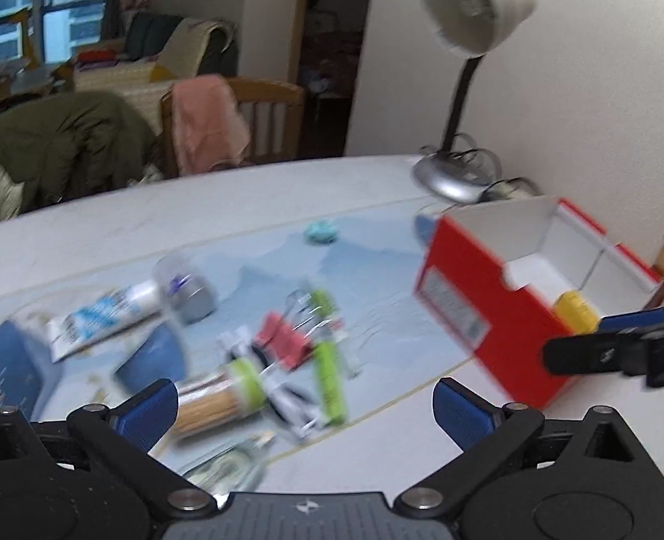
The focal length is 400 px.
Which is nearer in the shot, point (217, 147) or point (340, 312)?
point (340, 312)

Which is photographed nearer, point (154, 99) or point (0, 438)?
point (0, 438)

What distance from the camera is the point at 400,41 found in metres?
0.997

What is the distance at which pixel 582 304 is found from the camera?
0.442m

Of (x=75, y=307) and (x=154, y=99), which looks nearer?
(x=75, y=307)

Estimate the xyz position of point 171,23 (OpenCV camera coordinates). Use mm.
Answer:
(-1096, -1761, 2243)

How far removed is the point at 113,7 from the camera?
10.477 ft

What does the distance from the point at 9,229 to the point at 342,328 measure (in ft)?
1.613

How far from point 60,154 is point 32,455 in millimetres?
1216

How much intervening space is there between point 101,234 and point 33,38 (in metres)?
4.430

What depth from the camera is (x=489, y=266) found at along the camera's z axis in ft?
1.166

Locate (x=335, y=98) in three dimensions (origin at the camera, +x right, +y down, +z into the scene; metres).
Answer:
(0.051, -1.538, 3.340)

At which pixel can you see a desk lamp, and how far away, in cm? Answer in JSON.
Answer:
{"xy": [470, 19], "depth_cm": 46.0}

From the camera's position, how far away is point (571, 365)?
166 millimetres

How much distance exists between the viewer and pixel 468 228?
17.35 inches

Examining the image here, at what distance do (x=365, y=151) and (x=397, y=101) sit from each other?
0.226 m

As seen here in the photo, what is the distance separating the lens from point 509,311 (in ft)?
1.122

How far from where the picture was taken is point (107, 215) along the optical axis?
494 mm
